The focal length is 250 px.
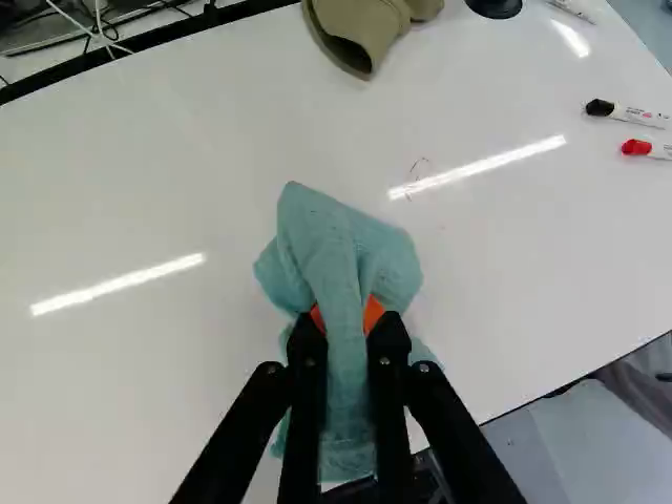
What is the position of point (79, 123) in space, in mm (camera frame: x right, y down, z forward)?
(-357, -186, 322)

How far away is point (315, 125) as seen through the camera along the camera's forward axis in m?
0.320

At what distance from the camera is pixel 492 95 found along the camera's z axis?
328 mm

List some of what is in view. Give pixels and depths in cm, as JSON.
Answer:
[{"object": "green towel", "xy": [336, 247], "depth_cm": 12.7}]

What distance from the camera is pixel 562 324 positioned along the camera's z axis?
10.28 inches

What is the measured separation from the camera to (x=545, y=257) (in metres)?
0.277

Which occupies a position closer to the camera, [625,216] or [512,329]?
[512,329]

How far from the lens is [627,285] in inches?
10.59

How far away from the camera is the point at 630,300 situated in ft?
0.871

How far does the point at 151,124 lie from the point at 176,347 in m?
0.285

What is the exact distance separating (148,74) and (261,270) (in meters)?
0.395

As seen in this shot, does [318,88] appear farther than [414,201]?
Yes

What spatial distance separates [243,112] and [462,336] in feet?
1.242

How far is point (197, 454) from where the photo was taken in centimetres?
23.5

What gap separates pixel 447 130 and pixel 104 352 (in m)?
0.466

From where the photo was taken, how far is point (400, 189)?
0.978ft

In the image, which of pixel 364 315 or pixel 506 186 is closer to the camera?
pixel 364 315

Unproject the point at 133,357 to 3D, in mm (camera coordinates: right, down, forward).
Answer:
(-219, 99, 255)
